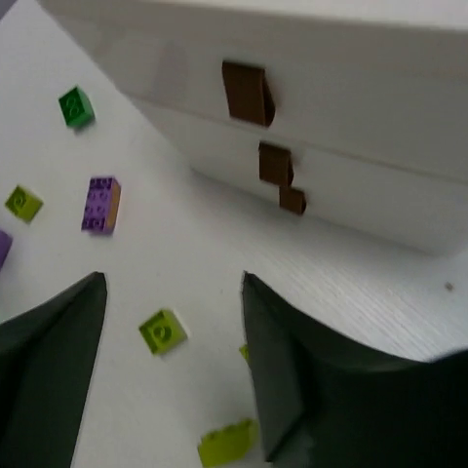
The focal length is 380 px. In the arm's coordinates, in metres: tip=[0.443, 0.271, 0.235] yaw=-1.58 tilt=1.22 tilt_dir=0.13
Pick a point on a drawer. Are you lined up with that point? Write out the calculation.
Drawer: pixel (434, 214)
Where the gripper would land if lowered straight down: (270, 326)
Gap right in the picture ~ 0.119 m
Gap up in the picture ~ 0.054 m
Picture right, in the arm's axes = (cos(yaw), sin(yaw)) = (cos(-1.58), sin(-1.58)) = (-0.009, -1.000)
Picture up, in the arm's axes = (-sin(yaw), cos(yaw)) = (1.000, -0.009)
Move = gap right * picture right + gap up * picture up = 0.119 * (-0.009, -1.000) + 0.054 * (1.000, -0.009) = (0.053, -0.119) m
New position = tip + move = (0.443, 0.271) + (0.053, -0.119) = (0.496, 0.152) m
Distance to move = sqrt(0.053**2 + (-0.119)**2) = 0.130 m
Lined up (within 0.02 m)? 0.130 >= 0.02, so no
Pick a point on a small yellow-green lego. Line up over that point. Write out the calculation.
Small yellow-green lego: pixel (24, 204)
Where the gripper would land if lowered straight down: (270, 326)
Gap right in the picture ~ -0.287 m
Gap up in the picture ~ 0.152 m
Picture right, in the arm's axes = (cos(yaw), sin(yaw)) = (cos(-1.58), sin(-1.58)) = (-0.009, -1.000)
Picture up, in the arm's axes = (-sin(yaw), cos(yaw)) = (1.000, -0.009)
Move = gap right * picture right + gap up * picture up = -0.287 * (-0.009, -1.000) + 0.152 * (1.000, -0.009) = (0.155, 0.286) m
New position = tip + move = (0.443, 0.271) + (0.155, 0.286) = (0.598, 0.557) m
Distance to move = sqrt(0.155**2 + 0.286**2) = 0.325 m
Lined up already (within 0.02 m)? 0.325 >= 0.02, so no
